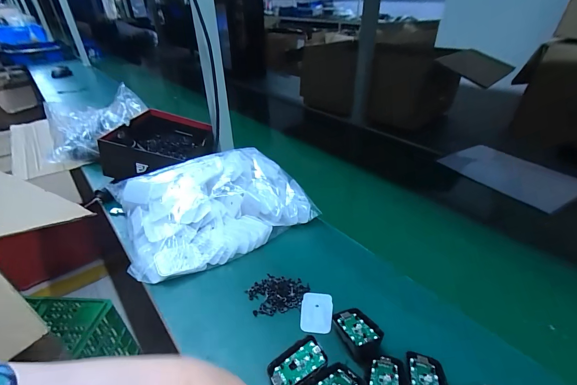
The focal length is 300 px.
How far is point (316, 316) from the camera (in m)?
0.454
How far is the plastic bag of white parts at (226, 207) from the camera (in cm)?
60.6
